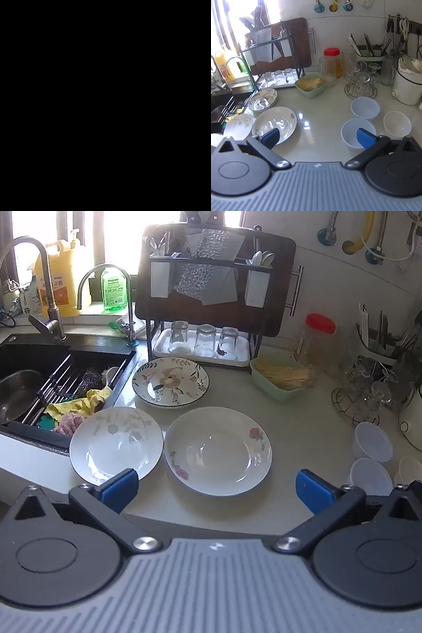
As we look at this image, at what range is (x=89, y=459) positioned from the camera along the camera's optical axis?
0.429 metres

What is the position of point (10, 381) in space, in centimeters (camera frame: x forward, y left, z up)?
(72.7, 80.9, 15.2)

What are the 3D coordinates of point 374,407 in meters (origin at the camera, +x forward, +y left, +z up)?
(0.505, -0.401, 0.032)

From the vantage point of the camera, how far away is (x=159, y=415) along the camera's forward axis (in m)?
0.530

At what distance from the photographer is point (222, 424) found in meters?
0.504

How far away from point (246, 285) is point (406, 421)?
58.9cm

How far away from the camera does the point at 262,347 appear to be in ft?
2.537

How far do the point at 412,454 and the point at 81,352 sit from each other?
105.1 centimetres

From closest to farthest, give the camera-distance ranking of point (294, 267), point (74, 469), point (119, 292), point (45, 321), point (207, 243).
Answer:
point (74, 469) → point (207, 243) → point (294, 267) → point (45, 321) → point (119, 292)

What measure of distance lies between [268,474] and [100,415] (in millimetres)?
358

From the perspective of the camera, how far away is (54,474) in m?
0.402

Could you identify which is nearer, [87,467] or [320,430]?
[87,467]

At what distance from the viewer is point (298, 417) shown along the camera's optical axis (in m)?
0.571

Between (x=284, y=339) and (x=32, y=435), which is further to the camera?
(x=284, y=339)

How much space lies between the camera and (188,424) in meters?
0.488

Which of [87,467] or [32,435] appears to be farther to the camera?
[32,435]

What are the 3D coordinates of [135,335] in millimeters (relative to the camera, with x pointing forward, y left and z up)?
(699, 235, 266)

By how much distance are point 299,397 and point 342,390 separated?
172 mm

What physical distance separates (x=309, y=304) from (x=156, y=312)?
0.447 meters

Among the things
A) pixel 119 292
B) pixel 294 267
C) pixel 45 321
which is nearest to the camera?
pixel 294 267

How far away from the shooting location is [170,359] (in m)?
0.626

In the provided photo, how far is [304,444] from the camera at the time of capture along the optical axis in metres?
0.518

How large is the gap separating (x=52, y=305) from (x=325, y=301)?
2.802 feet
